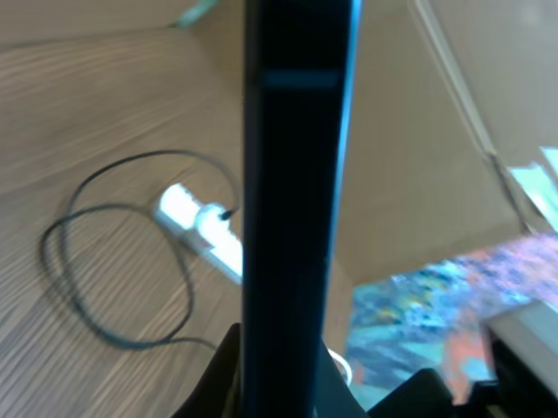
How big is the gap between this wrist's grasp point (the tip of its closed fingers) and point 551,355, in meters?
0.097

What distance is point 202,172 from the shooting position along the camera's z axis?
68.7 centimetres

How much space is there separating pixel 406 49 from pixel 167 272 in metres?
0.644

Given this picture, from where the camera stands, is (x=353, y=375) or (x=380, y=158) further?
(x=353, y=375)

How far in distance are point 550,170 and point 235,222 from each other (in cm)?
67.4

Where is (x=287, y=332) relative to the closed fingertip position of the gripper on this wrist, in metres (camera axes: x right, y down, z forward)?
(0.007, -0.016, -0.041)

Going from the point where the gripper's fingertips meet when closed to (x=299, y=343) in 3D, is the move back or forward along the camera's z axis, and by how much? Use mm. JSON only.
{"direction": "back", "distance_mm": 40}

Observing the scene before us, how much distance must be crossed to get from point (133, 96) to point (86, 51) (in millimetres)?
92

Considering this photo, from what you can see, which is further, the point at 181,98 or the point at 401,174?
the point at 401,174

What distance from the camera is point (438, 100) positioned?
811mm

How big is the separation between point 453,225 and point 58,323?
0.855 m

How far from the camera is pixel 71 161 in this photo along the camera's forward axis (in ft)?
1.518

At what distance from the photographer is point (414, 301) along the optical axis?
1079 mm

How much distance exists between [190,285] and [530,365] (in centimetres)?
47.8

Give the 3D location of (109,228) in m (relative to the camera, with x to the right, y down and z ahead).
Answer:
(-0.217, 0.025, 0.473)

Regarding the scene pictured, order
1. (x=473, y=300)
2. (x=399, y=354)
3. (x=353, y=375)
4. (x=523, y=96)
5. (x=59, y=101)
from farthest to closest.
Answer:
(x=353, y=375)
(x=399, y=354)
(x=473, y=300)
(x=523, y=96)
(x=59, y=101)

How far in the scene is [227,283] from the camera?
619mm

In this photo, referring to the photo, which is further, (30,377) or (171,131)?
(171,131)

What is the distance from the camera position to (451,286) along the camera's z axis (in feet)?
3.375

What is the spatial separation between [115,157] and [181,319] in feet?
0.812

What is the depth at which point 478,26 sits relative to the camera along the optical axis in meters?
0.737

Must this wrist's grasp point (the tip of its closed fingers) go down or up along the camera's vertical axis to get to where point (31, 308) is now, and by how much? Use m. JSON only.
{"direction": "down", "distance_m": 0.065}

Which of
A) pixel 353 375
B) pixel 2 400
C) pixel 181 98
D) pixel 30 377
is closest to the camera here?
pixel 2 400

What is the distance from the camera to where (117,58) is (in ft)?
2.016

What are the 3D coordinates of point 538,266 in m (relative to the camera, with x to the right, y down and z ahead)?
(0.632, 0.140, 0.947)

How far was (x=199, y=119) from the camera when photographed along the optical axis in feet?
2.454

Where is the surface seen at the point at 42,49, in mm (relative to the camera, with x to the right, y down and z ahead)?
(-322, -218, 493)
